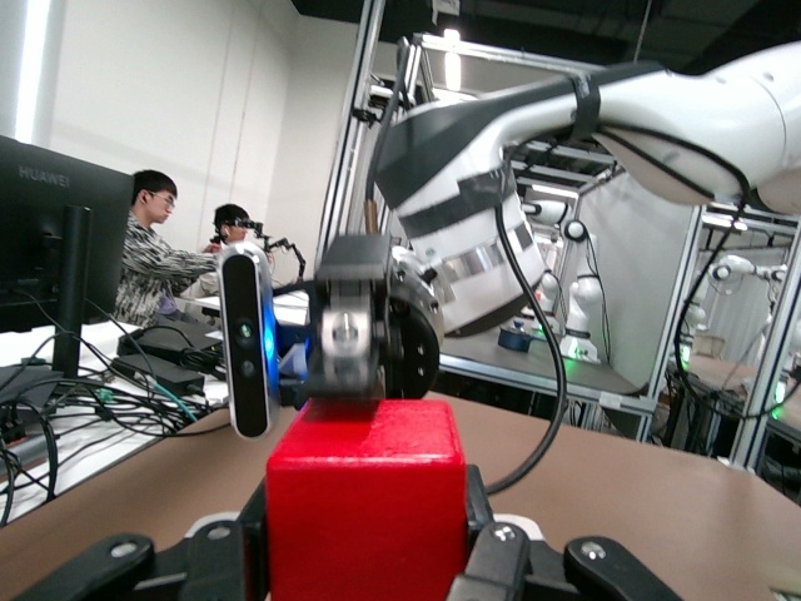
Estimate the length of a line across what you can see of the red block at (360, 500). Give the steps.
Actual size ~ 4.9 cm
Edge pixels: (267, 500), (464, 500)
Size in pixels = 464 - 267 = 197 px
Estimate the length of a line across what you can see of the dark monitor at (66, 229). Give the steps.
Actual size ~ 29.4 cm
Edge pixels: (66, 157), (66, 317)
Size in pixels = 317 - 157 = 160 px
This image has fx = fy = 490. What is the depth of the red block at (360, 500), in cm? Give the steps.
Depth = focal length * actual size / size in pixels = 490 * 4.9 / 197 = 12.2 cm
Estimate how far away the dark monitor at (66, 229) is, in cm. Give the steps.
Depth = focal length * actual size / size in pixels = 490 * 29.4 / 160 = 90.0 cm
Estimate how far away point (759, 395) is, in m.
1.374
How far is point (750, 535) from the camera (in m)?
0.849
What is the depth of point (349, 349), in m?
0.155
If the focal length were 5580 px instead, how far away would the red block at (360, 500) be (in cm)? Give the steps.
Depth = focal length * actual size / size in pixels = 5580 * 4.9 / 197 = 138.8 cm
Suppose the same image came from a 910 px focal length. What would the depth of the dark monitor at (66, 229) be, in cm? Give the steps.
Depth = focal length * actual size / size in pixels = 910 * 29.4 / 160 = 167.2 cm
